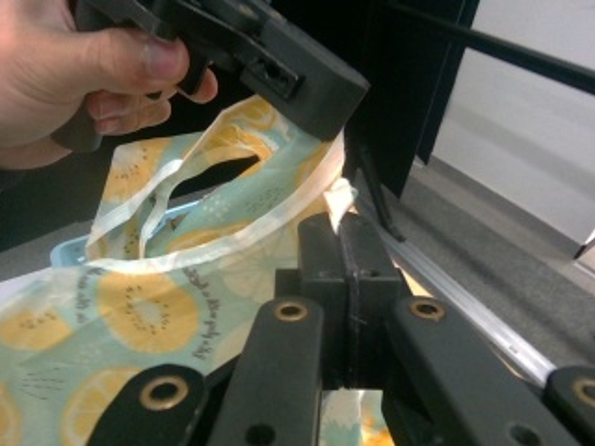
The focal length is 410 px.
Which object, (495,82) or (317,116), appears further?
(495,82)

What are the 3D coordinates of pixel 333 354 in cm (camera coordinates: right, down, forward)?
(0.7, 2.6, 8.0)

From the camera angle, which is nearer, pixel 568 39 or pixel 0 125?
pixel 0 125

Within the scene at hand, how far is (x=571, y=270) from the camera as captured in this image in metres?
1.520

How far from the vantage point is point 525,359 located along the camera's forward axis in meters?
1.195

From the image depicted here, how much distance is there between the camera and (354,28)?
1315 mm

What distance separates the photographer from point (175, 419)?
1.98 inches

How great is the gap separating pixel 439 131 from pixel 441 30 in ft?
2.742

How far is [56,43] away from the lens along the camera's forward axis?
14.6 cm

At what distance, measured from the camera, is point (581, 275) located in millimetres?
1504

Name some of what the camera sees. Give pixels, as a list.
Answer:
- bag (136, 316)

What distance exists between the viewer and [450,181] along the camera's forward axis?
6.321ft

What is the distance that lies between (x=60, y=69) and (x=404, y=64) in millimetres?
1324

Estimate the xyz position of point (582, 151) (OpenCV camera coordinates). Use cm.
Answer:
(100.8, -25.3, 141.8)

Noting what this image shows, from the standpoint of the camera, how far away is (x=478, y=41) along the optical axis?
1.049m

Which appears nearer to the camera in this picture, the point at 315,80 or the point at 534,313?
the point at 315,80

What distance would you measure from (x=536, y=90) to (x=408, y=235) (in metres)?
0.707
